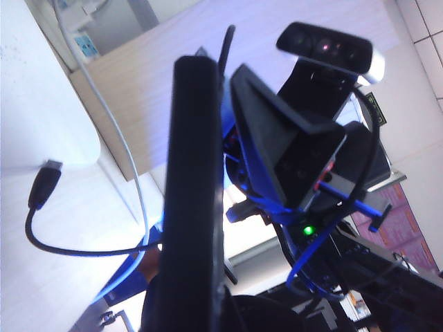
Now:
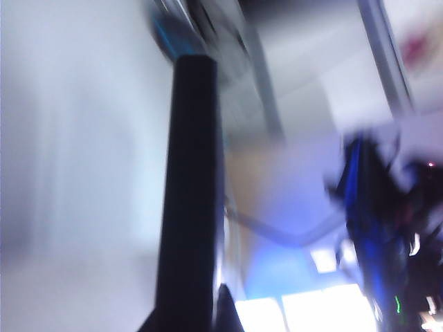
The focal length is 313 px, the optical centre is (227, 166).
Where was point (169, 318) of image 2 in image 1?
on the gripper
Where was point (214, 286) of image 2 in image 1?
moved
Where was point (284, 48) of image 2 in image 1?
out of view
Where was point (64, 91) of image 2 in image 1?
out of view
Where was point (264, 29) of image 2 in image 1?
out of view
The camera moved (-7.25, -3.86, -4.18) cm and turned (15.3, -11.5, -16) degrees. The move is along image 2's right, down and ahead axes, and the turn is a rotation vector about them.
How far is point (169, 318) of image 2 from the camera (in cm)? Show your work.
Match in image 1: it moves with the camera, so can't triangulate
Depth by eye ≈ 7.1 cm
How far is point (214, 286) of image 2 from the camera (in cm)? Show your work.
Match in image 1: it moved, so can't triangulate
Depth by eye ≈ 7.5 cm
